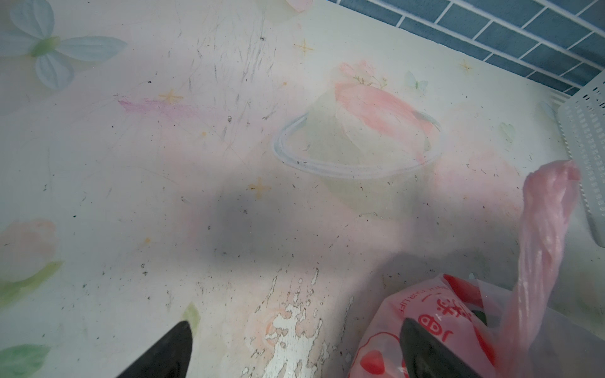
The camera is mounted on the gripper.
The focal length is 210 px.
Input: Forward gap along the gripper's axis between gripper tips and the plastic bag at (446, 301)? Report lengths in cm. Answer in JSON.
Output: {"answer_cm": 6.5}
Input: Forward gap along the gripper's axis between gripper tips and the pale butterfly motif at (410, 82)? Report lengths in cm. Answer in JSON.
Output: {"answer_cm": 34.3}
Input: Tell me how to nudge the arm so it's aiming right at the pale butterfly motif at (410, 82). Report lengths in cm. Answer in JSON. Count right and up as positive.
Output: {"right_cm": 19.5, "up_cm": 9.7}
Input: How far to the left or right of where the gripper is pointing is the plastic bag at (446, 301)? Report lengths in cm. Answer in JSON. Positive means right.
Output: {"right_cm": 13.0}
